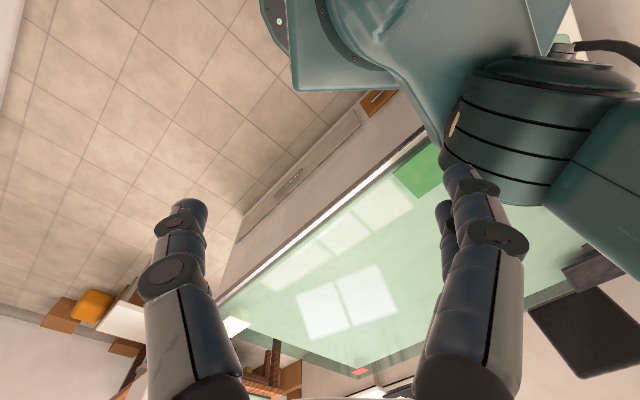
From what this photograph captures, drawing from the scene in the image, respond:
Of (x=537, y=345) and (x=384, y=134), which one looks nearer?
(x=384, y=134)

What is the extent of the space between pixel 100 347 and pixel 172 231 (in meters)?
3.812

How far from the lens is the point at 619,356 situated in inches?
53.50

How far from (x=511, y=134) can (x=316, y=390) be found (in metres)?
3.533

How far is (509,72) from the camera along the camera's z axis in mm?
162

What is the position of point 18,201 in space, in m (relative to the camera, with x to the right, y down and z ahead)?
(-2.094, 0.010, 1.685)

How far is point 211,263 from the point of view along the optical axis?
7.032ft

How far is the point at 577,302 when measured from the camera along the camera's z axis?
1.593m

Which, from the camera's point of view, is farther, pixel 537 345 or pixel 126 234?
pixel 537 345

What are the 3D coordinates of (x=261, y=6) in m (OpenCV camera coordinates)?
(-0.226, -0.746, 0.935)

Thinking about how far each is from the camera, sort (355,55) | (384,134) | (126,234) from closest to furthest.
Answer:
1. (355,55)
2. (384,134)
3. (126,234)

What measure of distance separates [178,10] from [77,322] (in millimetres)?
2856

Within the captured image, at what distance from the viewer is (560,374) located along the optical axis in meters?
2.239

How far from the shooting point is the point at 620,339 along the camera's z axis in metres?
1.388

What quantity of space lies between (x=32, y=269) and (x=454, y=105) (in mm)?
3277

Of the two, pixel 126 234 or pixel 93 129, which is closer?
pixel 93 129

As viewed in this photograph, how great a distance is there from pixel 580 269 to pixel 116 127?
2.421 meters

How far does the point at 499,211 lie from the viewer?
7.8cm

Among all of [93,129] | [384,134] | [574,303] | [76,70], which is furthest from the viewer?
[574,303]

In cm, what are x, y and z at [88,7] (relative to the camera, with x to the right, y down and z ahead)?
(-105.0, -87.3, 110.0)

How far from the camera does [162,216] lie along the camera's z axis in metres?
1.815

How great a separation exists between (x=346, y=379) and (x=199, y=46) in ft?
10.535

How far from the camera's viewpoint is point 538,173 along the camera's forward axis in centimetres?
16.8
